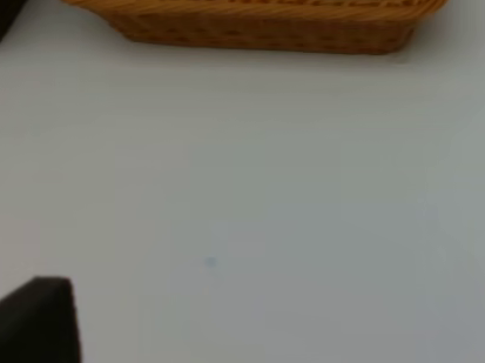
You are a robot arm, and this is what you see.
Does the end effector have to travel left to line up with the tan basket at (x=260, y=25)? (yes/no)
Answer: yes
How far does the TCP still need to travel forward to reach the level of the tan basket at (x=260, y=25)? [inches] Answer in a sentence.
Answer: Only counting the approach direction, the tan basket at (x=260, y=25) is forward of the fingertip plane by 16.6 inches.
